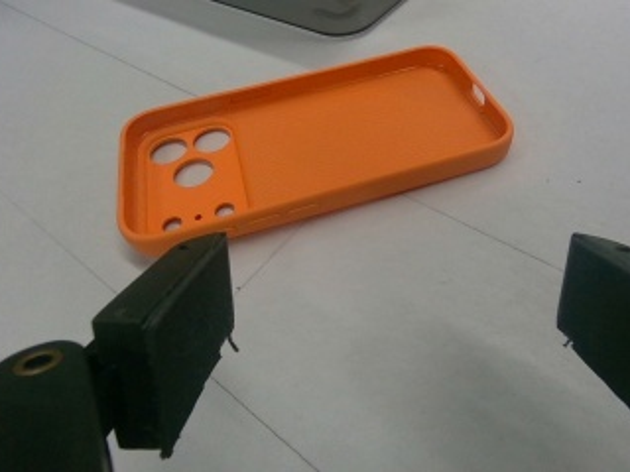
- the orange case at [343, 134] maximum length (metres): 0.157
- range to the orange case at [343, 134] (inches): 7.3
